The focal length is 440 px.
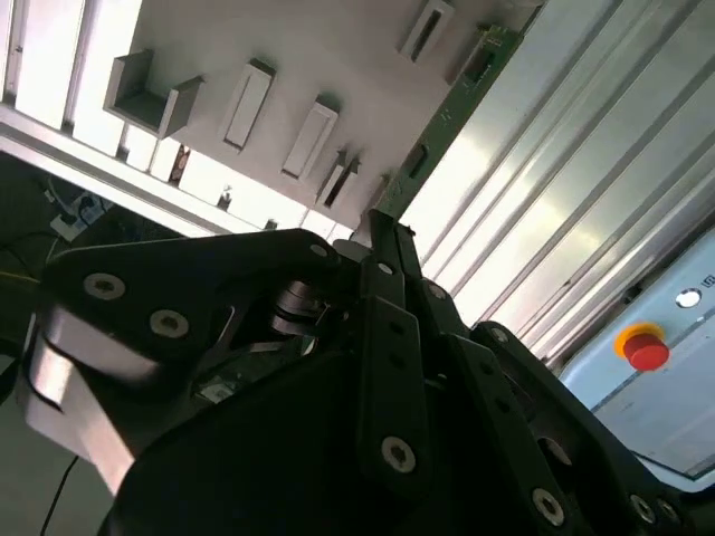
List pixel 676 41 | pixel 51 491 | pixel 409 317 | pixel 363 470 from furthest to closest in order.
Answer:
1. pixel 51 491
2. pixel 676 41
3. pixel 409 317
4. pixel 363 470

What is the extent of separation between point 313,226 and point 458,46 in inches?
6.40

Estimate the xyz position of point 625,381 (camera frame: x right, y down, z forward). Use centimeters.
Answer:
(23.4, 10.2, 38.2)

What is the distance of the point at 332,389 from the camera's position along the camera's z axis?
80 millimetres

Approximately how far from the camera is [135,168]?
1.077 feet

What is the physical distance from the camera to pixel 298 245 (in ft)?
0.376

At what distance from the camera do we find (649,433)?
0.415 m

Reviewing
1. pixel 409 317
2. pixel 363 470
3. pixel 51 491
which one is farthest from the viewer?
pixel 51 491

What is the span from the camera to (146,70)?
0.283 meters

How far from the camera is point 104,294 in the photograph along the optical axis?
0.073 m

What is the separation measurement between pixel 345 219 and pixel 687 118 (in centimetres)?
24.5

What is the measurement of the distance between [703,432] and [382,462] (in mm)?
492

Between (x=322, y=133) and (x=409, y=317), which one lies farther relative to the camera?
(x=322, y=133)

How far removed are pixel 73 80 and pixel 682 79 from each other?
405mm

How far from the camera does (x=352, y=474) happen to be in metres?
0.064

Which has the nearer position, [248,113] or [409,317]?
[409,317]

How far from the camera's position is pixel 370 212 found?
6.49 inches

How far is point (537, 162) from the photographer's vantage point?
1.034 feet

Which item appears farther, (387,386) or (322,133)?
(322,133)

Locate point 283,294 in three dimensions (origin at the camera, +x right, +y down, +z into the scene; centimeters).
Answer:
(-1.8, 0.7, 11.1)

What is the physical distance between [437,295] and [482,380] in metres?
0.043

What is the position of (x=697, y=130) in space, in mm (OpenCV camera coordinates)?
(235, -93, 301)

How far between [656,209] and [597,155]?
69 millimetres
